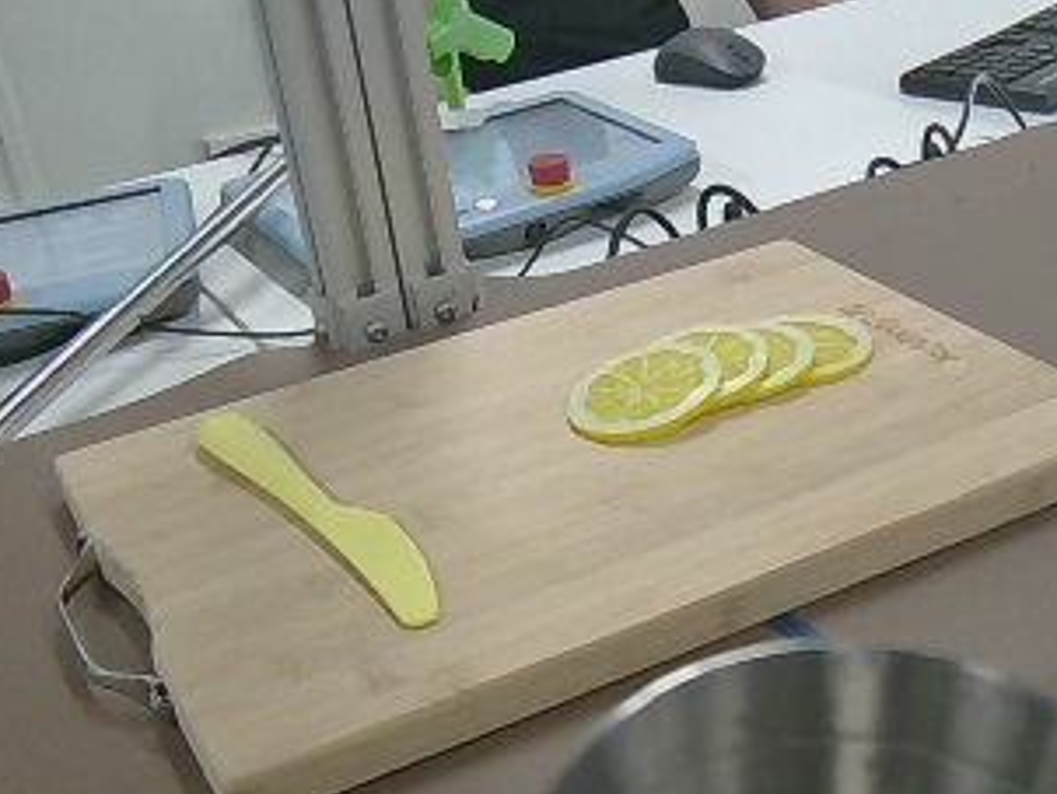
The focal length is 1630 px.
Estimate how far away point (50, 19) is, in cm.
237.0
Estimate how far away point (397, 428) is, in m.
0.60
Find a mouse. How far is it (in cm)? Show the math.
Position in the image: (708, 57)
Edge pixels: (656, 57), (764, 57)
Size in pixels = 764 - 656 = 108 px
Real size ≈ 9.5 cm
Depth = focal length * real size / size in pixels = 1630 * 9.5 / 108 = 143.4 cm
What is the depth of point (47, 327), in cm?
97.7
